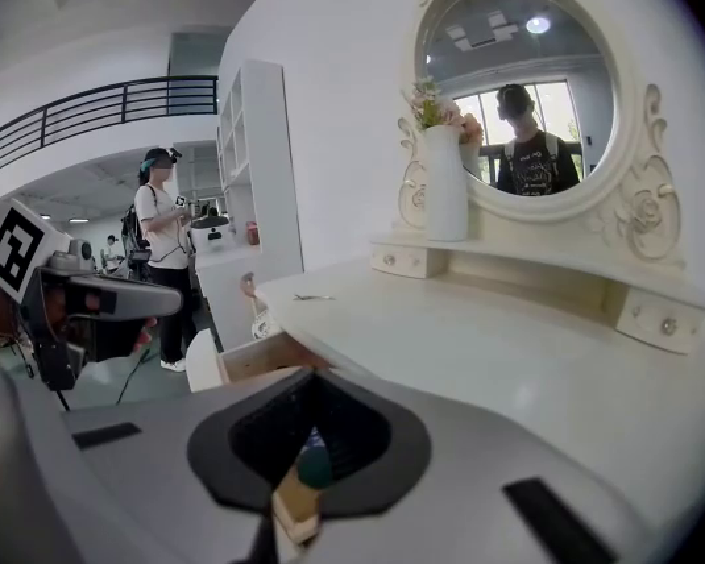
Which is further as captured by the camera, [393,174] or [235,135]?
[235,135]

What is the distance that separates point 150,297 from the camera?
0.12 meters

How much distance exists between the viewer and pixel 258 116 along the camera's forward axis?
2.599 feet

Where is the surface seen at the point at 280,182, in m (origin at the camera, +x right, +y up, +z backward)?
(-0.392, 0.558, -0.980)

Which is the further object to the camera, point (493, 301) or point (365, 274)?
point (365, 274)

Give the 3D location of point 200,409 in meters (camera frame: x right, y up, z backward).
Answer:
(-0.052, -0.047, -0.052)

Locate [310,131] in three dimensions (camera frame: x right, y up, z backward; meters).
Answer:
(-0.180, 0.721, -0.788)

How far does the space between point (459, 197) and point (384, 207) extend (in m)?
0.29

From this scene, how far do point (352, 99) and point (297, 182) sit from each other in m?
0.56

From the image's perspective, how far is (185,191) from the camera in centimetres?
246.9

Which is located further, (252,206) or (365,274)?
(252,206)

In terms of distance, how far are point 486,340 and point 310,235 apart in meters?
0.97

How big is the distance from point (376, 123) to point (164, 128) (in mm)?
3446

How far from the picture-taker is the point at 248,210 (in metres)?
1.44

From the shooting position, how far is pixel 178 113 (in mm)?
1762

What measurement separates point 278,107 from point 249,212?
0.87m

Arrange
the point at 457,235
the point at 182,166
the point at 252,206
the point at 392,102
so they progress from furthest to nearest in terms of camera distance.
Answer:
the point at 182,166, the point at 252,206, the point at 392,102, the point at 457,235

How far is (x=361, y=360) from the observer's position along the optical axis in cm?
23.1

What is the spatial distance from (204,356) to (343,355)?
0.23 m

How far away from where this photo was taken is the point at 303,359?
1.360 feet

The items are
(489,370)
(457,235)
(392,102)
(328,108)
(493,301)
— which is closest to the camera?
(489,370)

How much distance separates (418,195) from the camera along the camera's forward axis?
1.665 feet

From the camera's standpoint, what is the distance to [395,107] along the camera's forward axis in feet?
1.53
